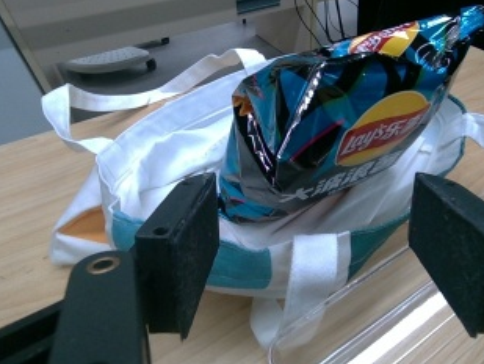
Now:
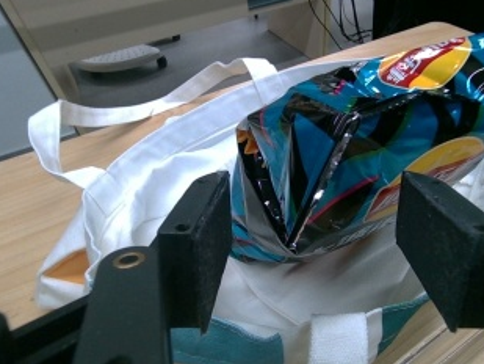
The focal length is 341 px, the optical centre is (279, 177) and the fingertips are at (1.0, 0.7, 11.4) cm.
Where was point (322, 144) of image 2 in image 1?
[300, 86]
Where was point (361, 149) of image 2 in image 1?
[329, 96]
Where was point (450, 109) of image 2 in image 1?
[397, 68]
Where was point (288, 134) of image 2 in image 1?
[275, 85]
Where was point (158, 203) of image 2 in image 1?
[160, 174]
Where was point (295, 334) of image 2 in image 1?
[281, 249]
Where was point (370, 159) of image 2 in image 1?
[337, 104]
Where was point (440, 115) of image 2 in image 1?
[390, 72]
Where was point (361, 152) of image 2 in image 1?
[329, 99]
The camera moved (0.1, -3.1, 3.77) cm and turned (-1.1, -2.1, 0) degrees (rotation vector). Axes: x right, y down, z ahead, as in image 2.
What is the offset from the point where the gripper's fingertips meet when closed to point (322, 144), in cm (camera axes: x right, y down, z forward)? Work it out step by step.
Match in image 1: (300, 86)
Lens distortion: small
Without the rotation = (300, 86) rotated by (1.1, 2.1, 0) degrees = (313, 79)
Shift in y = 79 − 144 = -65 px
Pixels from centre = 79 − 177 = -98 px
Depth = (focal length × move down − pixels from centre × move ahead) / shift = (341 × (-3.1) − (-98) × 3.77) / (-65) = (-1057.1 − (-369.46)) / (-65) = -687.64 / (-65) = 10.6 cm
Right of the camera = (x − centre x) × depth / focal length = (322 − 279) × 10.6 / 341 = 1.3 cm
Down from the camera = (y − centre y) × depth / focal length = (144 − 177) × 10.6 / 341 = -1.0 cm
Offset = (right, down, depth) − fingertips = (1.3, -1.0, 10.6) − (1.0, 0.7, 11.4) = (0.3, -1.7, -0.8) cm
Is that point where the fingertips would close? no
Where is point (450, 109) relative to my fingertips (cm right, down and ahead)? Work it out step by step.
Match in image 1: (397, 68)
Lens distortion: small
Without the rotation = (397, 68) rotated by (1.1, 2.1, 0) degrees = (412, 59)
Shift in y = 59 − 109 = -50 px
Pixels from centre = 59 − 177 = -118 px
Depth = (focal length × move down − pixels from centre × move ahead) / shift = (341 × (-3.1) − (-118) × 3.77) / (-50) = (-1057.1 − (-444.86)) / (-50) = -612.24 / (-50) = 12.2 cm
Right of the camera = (x − centre x) × depth / focal length = (450 − 279) × 12.2 / 341 = 6.1 cm
Down from the camera = (y − centre y) × depth / focal length = (109 − 177) × 12.2 / 341 = -2.4 cm
Offset = (right, down, depth) − fingertips = (6.1, -2.4, 12.2) − (1.0, 0.7, 11.4) = (5.1, -3.1, 0.8) cm
Is that point where the fingertips would close? no
